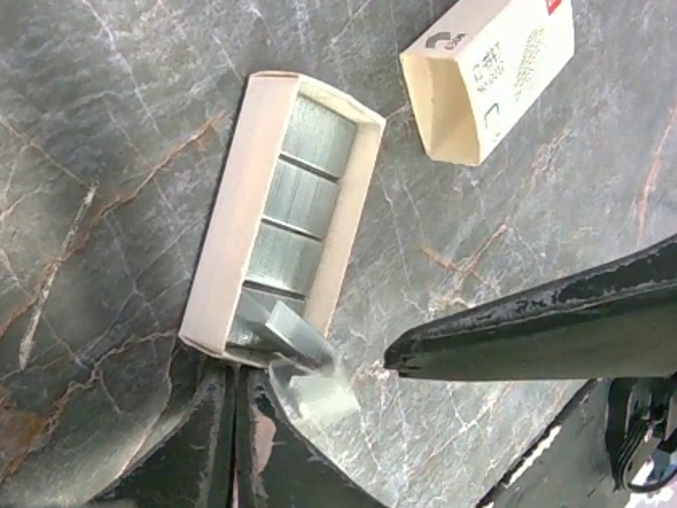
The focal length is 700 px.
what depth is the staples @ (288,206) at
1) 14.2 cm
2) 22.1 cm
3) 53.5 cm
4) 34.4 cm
1) 14.2 cm
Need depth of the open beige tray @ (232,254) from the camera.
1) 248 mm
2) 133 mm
2) 133 mm
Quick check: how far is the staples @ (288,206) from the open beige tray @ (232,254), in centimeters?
1.7 cm
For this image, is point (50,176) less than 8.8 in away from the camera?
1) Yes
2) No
1) Yes
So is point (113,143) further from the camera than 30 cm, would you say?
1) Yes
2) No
2) No
